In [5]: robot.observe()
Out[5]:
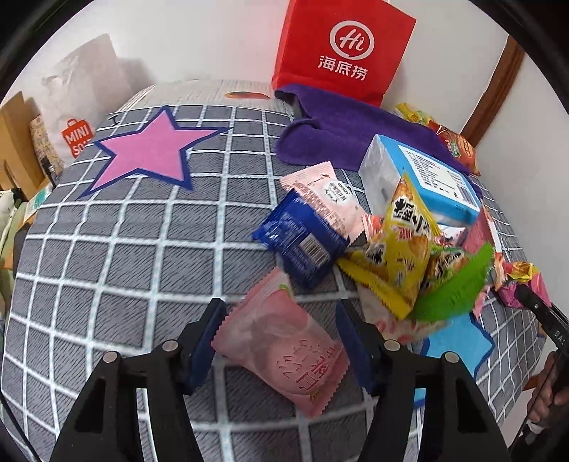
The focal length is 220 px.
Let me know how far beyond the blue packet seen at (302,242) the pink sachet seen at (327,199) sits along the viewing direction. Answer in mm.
23

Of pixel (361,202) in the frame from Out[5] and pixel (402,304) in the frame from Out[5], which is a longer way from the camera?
pixel (361,202) in the frame from Out[5]

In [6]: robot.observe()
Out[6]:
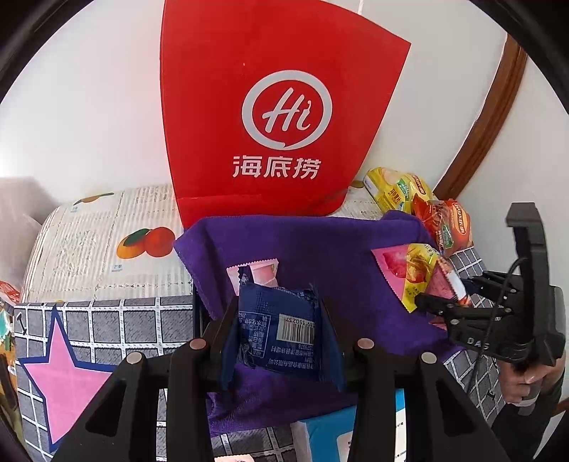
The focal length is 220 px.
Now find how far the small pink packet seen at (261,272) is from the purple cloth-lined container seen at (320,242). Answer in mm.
88

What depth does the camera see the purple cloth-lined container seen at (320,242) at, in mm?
266

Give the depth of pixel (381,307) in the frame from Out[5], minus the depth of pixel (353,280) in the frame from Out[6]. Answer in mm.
-128

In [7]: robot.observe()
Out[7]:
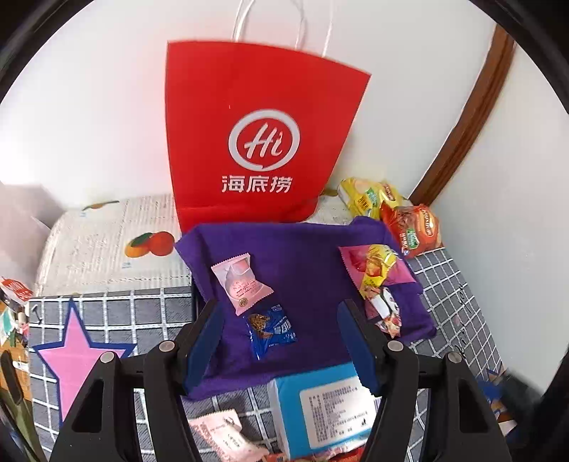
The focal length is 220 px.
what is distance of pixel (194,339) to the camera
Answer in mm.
78

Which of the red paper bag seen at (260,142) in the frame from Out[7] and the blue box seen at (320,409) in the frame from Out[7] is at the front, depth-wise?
blue box

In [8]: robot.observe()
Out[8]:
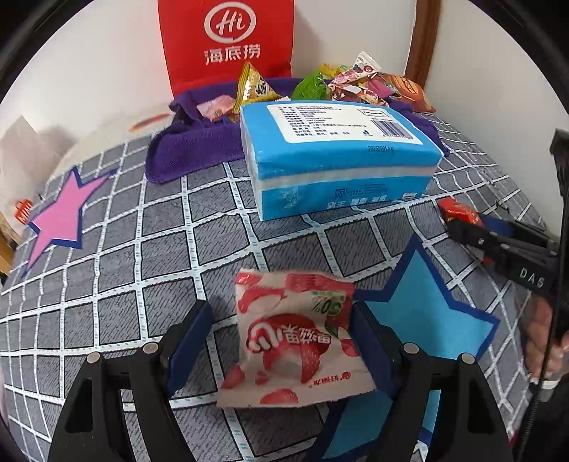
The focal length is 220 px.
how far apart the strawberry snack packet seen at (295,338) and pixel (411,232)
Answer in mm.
126

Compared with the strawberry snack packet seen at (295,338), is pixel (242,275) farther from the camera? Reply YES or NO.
YES

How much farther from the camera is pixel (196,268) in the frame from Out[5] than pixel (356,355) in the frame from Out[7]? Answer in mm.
53

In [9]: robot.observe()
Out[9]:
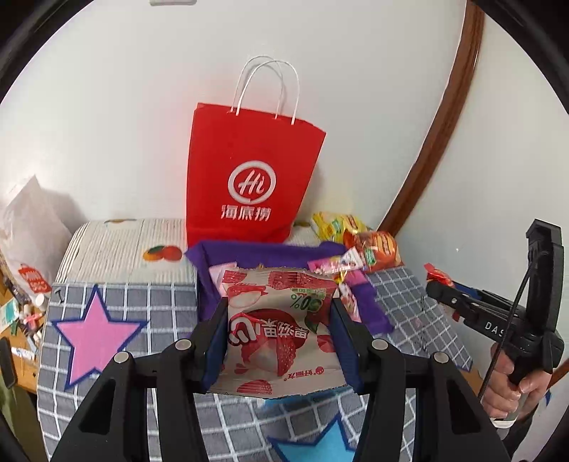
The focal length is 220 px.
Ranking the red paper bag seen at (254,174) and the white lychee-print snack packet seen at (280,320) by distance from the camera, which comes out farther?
red paper bag

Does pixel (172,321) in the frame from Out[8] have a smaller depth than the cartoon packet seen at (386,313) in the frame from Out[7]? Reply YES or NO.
YES

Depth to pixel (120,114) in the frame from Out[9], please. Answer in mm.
271

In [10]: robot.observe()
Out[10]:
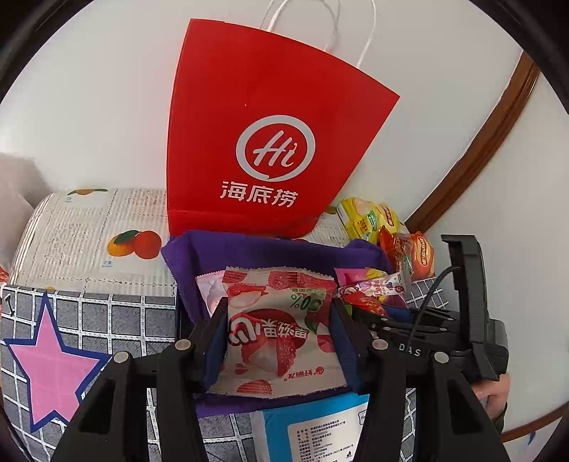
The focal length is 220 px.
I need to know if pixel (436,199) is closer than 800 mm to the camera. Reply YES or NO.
YES

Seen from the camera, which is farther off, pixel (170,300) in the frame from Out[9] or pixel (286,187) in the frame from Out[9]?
pixel (286,187) in the frame from Out[9]

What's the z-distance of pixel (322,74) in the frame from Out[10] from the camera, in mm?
149

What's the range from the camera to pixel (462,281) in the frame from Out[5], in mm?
95

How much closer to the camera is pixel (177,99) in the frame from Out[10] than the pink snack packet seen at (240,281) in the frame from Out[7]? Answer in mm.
123

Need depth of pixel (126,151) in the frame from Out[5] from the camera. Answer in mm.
185

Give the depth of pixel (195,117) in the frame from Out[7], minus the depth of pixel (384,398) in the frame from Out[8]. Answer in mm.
100

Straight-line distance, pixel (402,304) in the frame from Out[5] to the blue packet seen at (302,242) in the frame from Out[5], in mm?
76

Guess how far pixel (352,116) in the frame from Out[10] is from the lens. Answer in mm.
191

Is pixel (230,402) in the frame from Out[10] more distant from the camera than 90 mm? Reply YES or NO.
YES

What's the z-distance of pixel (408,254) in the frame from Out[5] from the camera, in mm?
115

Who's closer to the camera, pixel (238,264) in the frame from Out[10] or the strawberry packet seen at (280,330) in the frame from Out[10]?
strawberry packet seen at (280,330) in the frame from Out[10]

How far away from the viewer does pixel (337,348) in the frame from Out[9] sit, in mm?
94

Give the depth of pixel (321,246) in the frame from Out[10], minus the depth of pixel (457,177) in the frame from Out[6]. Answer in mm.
-137

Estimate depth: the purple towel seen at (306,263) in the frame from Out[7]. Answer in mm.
323

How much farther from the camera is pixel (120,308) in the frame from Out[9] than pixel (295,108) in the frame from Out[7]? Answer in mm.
66

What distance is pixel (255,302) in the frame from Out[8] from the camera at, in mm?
101

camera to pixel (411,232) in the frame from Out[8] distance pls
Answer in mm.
151

